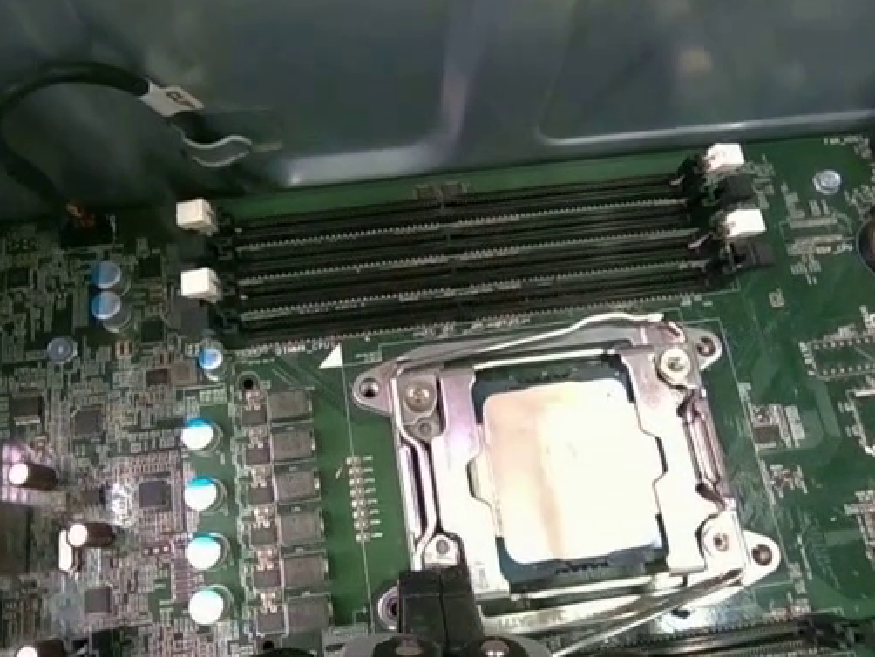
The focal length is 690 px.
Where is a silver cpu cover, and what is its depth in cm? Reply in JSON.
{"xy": [558, 448], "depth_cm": 17.5}
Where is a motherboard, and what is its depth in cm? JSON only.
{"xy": [673, 394], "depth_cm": 18.3}
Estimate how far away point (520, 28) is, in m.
0.156
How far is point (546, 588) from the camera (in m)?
0.167
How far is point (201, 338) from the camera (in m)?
0.177
